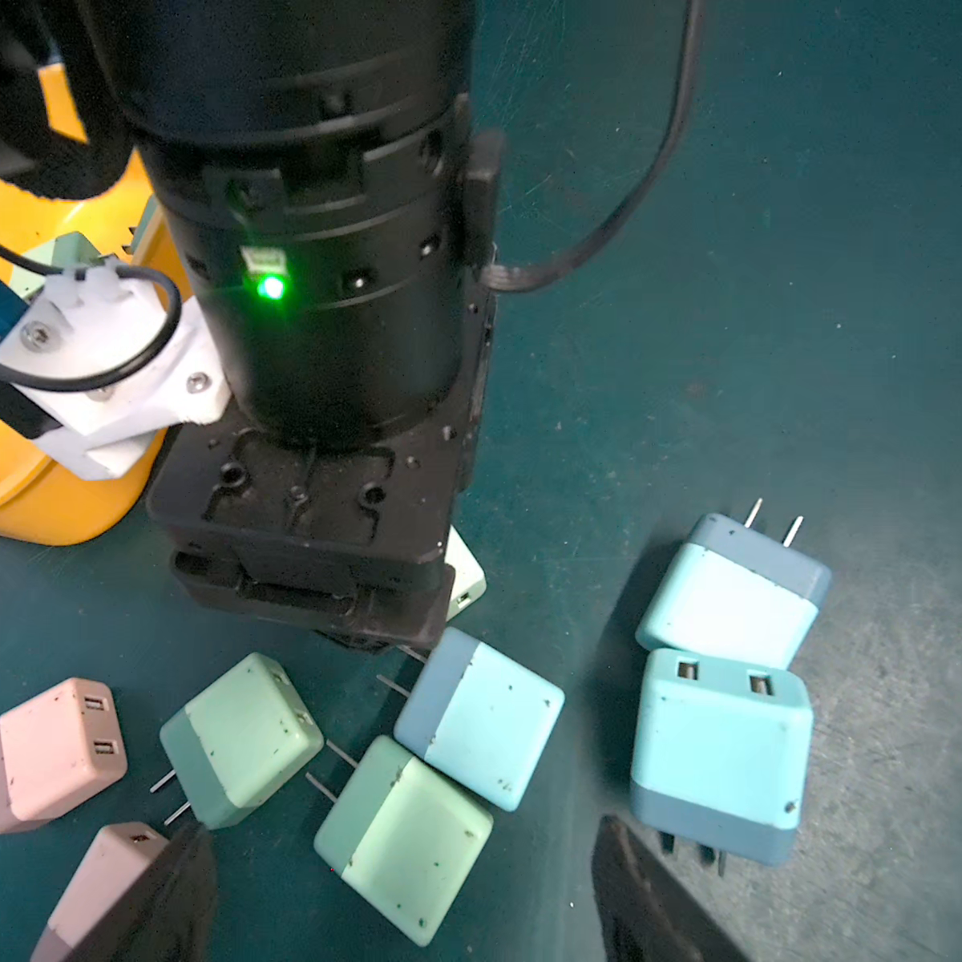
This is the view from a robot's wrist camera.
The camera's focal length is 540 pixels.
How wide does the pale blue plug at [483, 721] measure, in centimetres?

Maybe 4.3 centimetres.

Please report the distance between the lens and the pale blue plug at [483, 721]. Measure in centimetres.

Depth: 16.9 centimetres.

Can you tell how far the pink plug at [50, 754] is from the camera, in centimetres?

About 19.7 centimetres from the camera.

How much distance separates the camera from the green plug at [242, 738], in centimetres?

About 18.3 centimetres.

